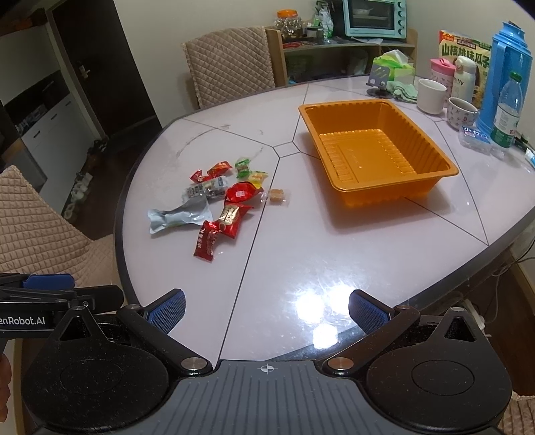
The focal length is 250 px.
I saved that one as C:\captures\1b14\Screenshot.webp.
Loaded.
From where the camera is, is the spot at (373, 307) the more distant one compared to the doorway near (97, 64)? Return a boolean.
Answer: false
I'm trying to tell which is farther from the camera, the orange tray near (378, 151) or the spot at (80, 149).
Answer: the spot at (80, 149)
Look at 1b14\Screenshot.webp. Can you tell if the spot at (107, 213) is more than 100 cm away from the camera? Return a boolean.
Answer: true
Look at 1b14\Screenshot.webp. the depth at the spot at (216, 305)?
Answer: 31.3 cm
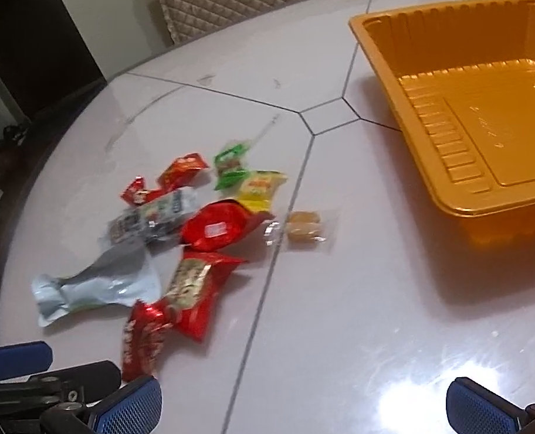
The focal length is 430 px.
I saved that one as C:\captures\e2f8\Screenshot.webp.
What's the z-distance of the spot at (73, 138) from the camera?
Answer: 56.2 cm
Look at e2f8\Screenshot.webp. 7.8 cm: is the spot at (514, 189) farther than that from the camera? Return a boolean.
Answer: true
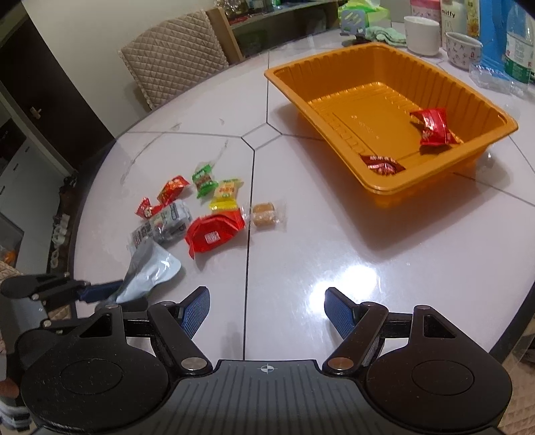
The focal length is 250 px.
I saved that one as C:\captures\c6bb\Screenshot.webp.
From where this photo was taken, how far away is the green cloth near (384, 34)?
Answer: 40.5 cm
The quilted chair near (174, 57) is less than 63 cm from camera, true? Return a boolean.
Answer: false
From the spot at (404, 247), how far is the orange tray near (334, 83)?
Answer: 27.7 cm
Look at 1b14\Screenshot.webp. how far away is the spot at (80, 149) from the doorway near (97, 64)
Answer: 105.5 cm
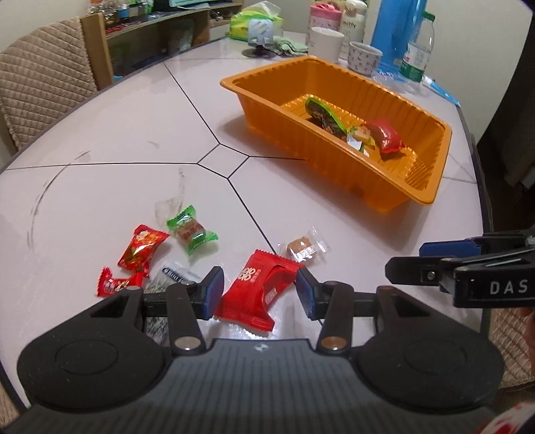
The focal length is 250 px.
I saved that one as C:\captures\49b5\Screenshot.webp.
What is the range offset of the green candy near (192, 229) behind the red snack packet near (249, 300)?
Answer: 4.7 cm
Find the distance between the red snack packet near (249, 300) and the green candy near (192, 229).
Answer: 8.3 cm
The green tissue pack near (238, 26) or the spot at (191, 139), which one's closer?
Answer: the spot at (191, 139)
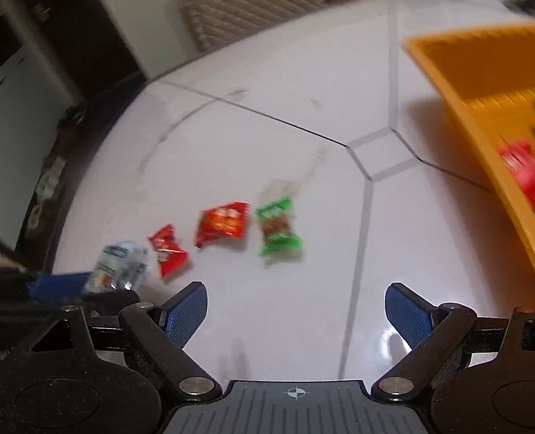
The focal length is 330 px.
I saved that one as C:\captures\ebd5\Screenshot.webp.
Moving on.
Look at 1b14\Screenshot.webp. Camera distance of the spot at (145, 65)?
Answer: 111.9 cm
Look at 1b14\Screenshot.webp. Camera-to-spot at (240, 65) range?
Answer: 110.9 cm
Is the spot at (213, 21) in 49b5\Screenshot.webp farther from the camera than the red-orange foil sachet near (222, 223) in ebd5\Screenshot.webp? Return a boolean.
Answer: true
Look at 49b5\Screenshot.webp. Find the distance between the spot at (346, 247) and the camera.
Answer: 22.9 cm
